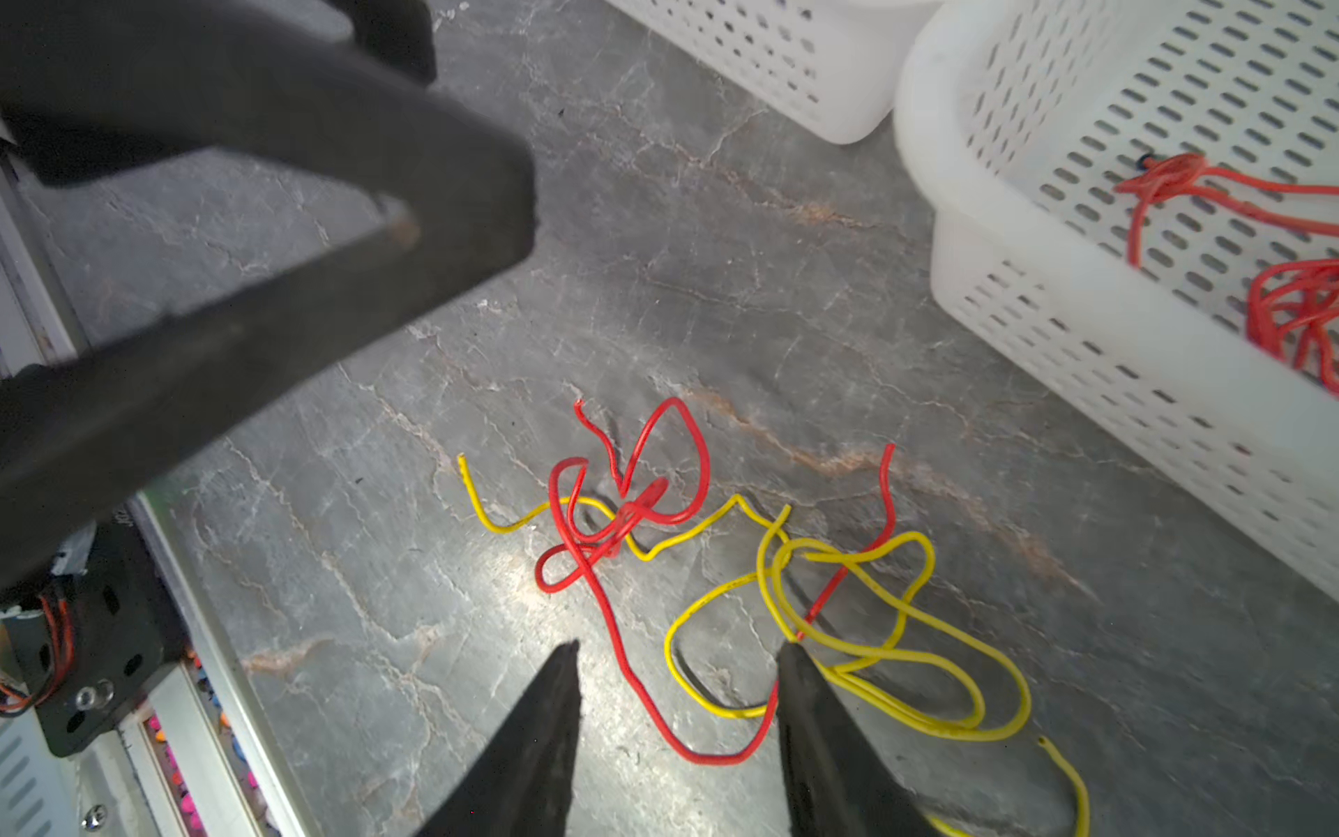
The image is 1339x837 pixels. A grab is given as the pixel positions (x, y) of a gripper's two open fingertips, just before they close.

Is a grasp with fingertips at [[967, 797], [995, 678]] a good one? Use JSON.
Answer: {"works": false, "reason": "slips"}

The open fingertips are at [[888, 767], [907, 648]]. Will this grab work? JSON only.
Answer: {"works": true}

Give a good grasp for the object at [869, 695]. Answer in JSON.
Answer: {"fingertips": [[932, 762], [935, 675]]}

